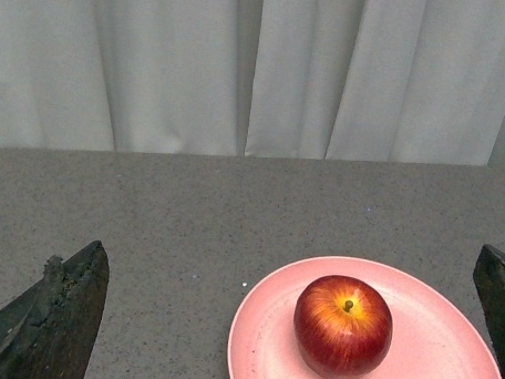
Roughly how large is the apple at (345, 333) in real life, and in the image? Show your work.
Actual size ≈ 8.0 cm
Edges: (317, 280), (367, 373)
Size in the image = √((367 - 317)² + (373 - 280)²) = 106 px
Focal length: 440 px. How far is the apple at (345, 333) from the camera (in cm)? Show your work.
Depth = focal length × actual size / size in the image = 440 × 8.0 / 106 = 33.2 cm
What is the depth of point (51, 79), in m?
0.611
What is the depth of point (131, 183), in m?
0.609
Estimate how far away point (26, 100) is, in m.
0.632
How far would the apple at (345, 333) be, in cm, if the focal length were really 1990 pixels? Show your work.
Depth = focal length × actual size / size in the image = 1990 × 8.0 / 106 = 150.2 cm
